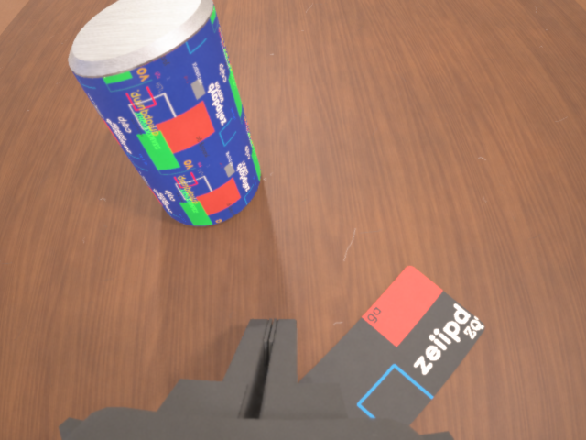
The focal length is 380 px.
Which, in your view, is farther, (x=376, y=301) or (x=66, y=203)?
(x=66, y=203)

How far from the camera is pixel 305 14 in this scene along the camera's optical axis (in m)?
0.328

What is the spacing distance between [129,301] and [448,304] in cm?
17.5

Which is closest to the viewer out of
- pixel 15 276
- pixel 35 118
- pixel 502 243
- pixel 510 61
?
pixel 502 243

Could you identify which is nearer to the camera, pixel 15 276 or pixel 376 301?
pixel 376 301

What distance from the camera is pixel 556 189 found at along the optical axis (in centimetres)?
20.8

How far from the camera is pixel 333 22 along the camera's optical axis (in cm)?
31.6

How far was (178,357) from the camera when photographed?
183 mm

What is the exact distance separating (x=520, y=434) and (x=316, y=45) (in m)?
0.311

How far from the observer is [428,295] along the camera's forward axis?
0.186 m

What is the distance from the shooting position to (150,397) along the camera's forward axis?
0.173 m

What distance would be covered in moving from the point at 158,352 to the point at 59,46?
407mm

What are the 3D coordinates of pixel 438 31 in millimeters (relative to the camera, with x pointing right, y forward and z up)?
(132, 299, 170)

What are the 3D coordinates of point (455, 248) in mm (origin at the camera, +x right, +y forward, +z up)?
(90, 197, -16)

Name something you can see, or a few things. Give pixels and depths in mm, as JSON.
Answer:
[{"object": "card", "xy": [399, 350], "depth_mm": 174}, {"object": "can", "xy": [171, 104], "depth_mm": 138}]

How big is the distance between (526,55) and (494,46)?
0.031 m

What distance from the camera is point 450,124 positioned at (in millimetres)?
242

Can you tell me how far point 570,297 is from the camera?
0.173 meters
